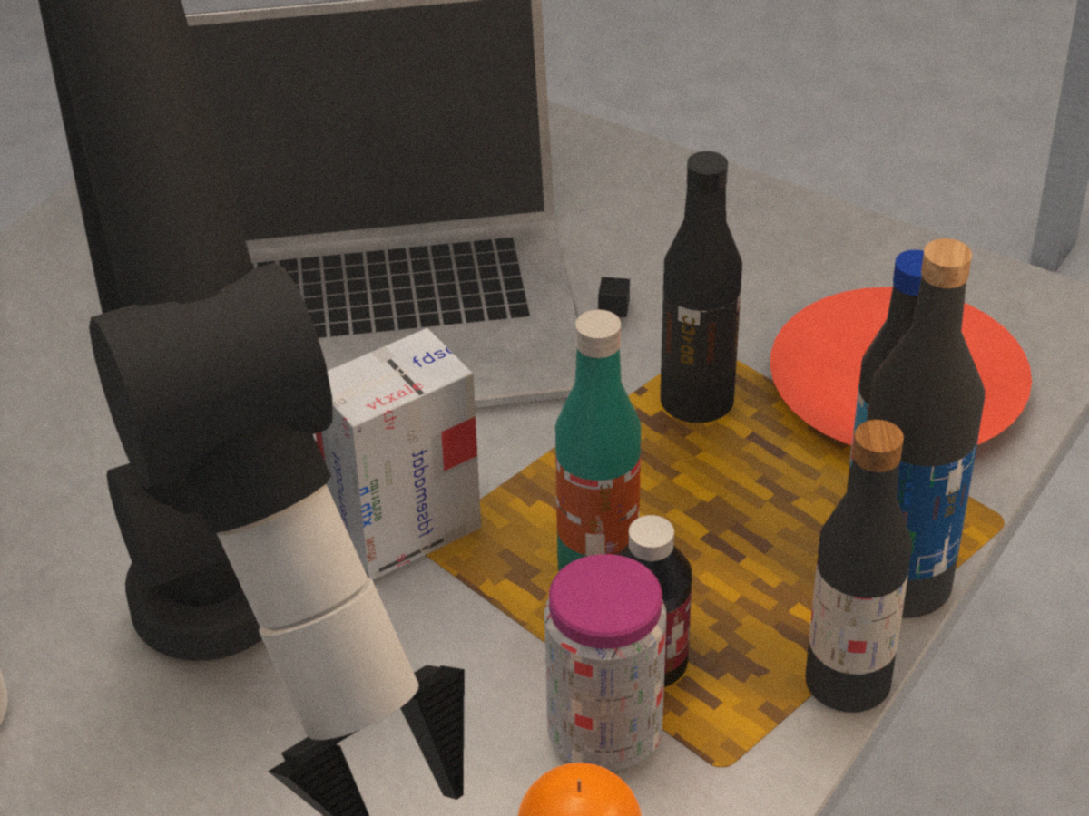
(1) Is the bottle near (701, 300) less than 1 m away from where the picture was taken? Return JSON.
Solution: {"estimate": false}
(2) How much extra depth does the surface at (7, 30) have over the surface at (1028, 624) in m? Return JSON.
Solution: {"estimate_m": 1.06}
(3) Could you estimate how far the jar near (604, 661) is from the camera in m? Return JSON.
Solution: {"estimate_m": 1.28}
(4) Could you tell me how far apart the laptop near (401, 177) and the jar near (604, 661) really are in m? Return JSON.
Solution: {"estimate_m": 0.63}
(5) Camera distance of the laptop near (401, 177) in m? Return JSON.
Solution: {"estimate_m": 1.77}
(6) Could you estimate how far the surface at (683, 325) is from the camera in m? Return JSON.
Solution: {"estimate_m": 1.55}
